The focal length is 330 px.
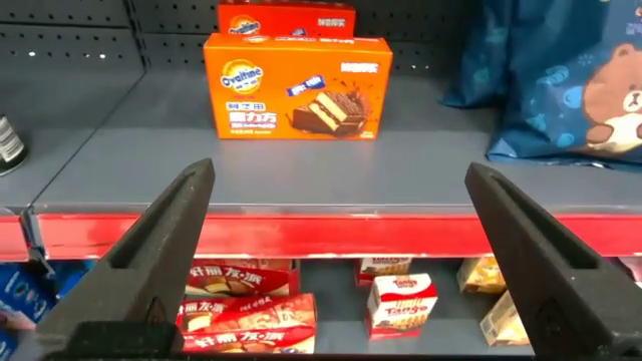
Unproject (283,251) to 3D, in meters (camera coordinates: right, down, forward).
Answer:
(-0.033, 0.065, 0.295)

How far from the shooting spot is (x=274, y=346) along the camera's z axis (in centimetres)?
50.8

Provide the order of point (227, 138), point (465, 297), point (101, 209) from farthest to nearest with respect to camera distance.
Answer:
1. point (465, 297)
2. point (227, 138)
3. point (101, 209)

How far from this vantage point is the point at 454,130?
1.308 ft

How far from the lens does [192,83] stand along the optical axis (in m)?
0.448

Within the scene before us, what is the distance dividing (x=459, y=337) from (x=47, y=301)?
0.741 metres

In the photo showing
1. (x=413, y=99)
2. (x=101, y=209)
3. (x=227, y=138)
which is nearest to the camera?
(x=101, y=209)

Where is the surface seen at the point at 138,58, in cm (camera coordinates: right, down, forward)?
(-25.8, -17.0, 47.0)

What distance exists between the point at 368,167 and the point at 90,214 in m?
0.251

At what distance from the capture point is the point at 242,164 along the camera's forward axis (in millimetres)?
323

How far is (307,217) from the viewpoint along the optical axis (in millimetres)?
285

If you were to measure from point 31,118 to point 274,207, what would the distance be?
1.027 ft

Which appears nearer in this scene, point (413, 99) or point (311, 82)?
point (311, 82)

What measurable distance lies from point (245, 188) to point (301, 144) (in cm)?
8.5

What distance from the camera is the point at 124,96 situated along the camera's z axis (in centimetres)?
41.9

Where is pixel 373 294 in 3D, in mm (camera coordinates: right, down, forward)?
(86, 187, 532)

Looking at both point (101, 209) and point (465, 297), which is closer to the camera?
point (101, 209)

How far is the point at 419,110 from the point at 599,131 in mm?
184

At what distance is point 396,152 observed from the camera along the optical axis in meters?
0.355

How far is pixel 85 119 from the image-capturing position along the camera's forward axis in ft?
1.227

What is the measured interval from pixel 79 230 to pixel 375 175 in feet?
0.867

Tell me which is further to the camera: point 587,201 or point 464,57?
point 464,57

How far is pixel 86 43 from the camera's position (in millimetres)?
454
